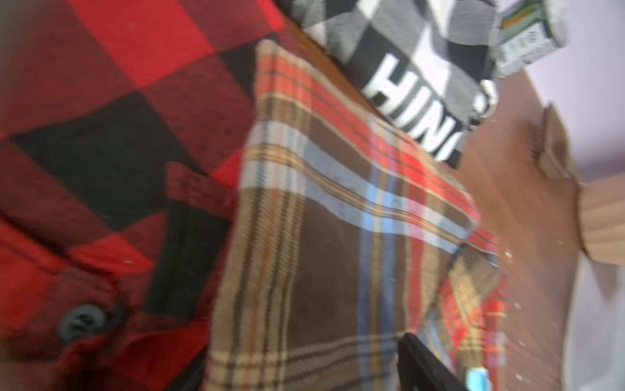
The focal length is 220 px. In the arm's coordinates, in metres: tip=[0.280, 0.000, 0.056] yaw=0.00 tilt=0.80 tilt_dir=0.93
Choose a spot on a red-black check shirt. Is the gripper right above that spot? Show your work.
Red-black check shirt: pixel (101, 118)
Spot straight below the gripper: (312, 325)
Offset right in the picture: about -0.078 m
Offset up in the picture: about 0.073 m
Picture right, in the arm's axes = (cos(yaw), sin(yaw)) = (cos(0.00), sin(0.00)) = (1.000, 0.000)
Picture up, in the arm's axes = (-sin(yaw), cos(yaw)) = (0.000, 1.000)
Move = offset right * picture right + offset up * picture up = -0.078 * (1.000, 0.000) + 0.073 * (0.000, 1.000) = (-0.078, 0.073) m
Goal = tip + move = (0.280, 0.000) + (-0.078, 0.073) = (0.202, 0.073) m
Distance to move = sqrt((-0.078)^2 + 0.073^2) = 0.107 m
Lined up (within 0.02 m)? 0.107 >= 0.02, so no
